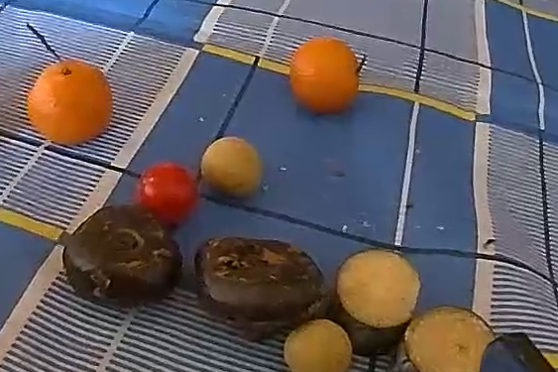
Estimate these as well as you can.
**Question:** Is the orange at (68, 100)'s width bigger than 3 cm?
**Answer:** yes

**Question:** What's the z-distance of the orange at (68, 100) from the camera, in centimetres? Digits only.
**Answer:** 28

